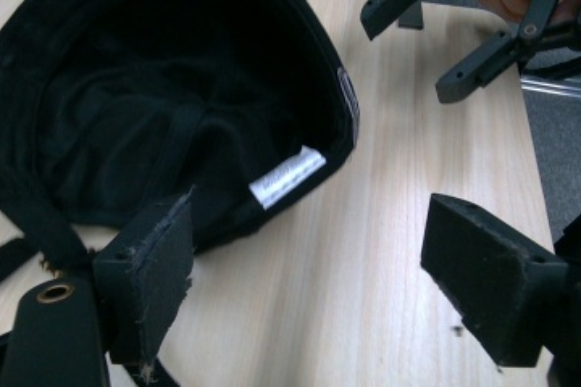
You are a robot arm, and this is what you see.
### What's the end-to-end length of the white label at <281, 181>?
3 cm

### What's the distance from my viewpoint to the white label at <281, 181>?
14 cm

